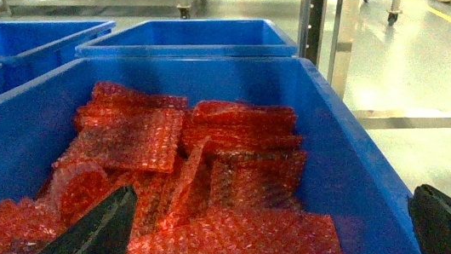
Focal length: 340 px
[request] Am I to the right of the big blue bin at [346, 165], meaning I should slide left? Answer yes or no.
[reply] No
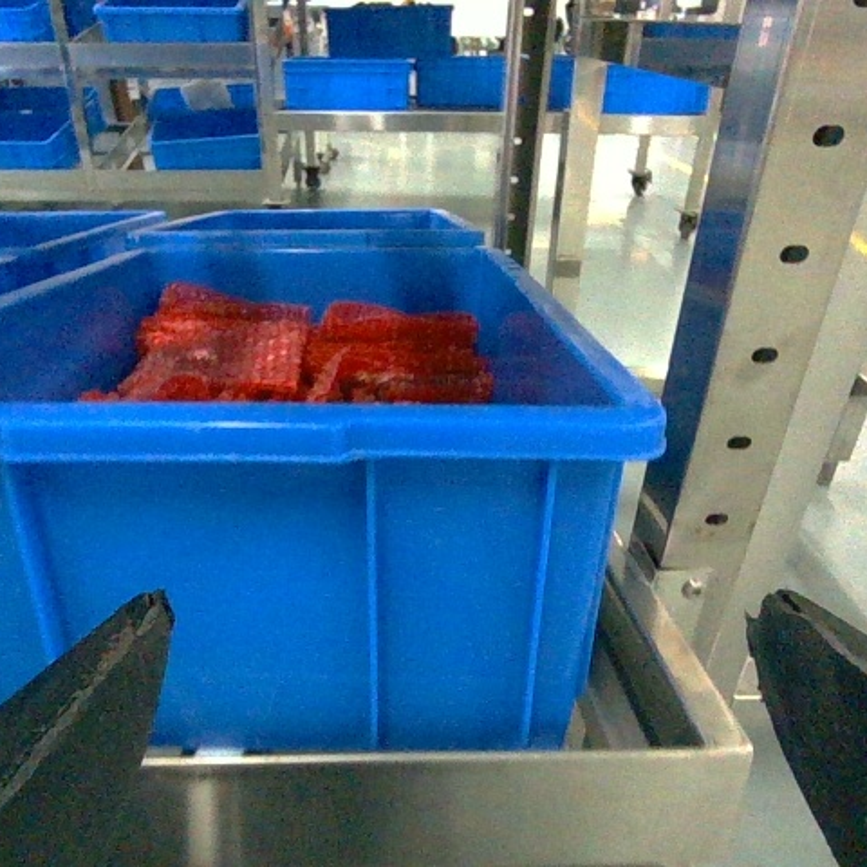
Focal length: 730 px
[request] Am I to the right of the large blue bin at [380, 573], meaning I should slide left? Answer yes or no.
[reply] Yes
